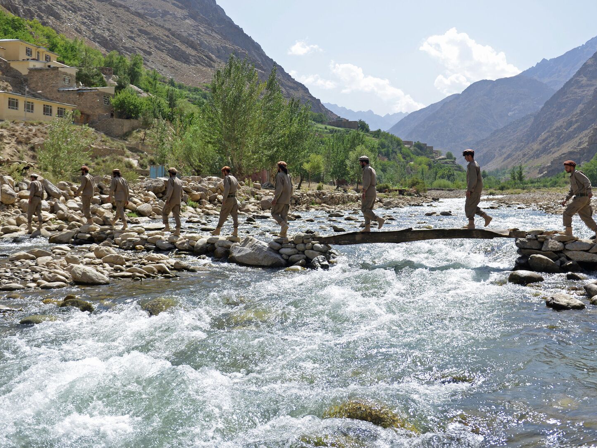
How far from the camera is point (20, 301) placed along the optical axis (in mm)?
9162

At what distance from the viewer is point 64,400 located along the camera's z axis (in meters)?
5.35

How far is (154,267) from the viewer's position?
11932 millimetres

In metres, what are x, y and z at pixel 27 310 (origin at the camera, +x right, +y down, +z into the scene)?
(-4.61, 1.48, 8.53)

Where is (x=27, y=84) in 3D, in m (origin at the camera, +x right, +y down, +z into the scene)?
(-33.16, -17.06, 61.46)

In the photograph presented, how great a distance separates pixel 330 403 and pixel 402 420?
2.55ft

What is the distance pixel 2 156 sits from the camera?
3408 cm

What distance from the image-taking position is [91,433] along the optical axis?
478 centimetres

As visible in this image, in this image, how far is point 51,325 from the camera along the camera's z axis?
302 inches

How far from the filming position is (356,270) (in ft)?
41.0

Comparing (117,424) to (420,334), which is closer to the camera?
(117,424)

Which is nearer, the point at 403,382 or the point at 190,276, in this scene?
the point at 403,382

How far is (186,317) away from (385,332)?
10.8 ft

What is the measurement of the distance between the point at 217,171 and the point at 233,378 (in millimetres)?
35794

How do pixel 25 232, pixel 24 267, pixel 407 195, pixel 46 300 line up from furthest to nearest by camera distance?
pixel 407 195, pixel 25 232, pixel 24 267, pixel 46 300

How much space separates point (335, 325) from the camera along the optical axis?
805cm

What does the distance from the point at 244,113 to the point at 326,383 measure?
33426 mm

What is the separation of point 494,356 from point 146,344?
476 cm

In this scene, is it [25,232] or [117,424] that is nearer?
[117,424]

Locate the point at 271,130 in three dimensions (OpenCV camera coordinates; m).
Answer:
(-2.28, -7.85, 41.84)

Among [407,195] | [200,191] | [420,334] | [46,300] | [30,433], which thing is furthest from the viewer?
[407,195]

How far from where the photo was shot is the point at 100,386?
568 centimetres

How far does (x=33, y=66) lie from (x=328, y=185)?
42.6 metres
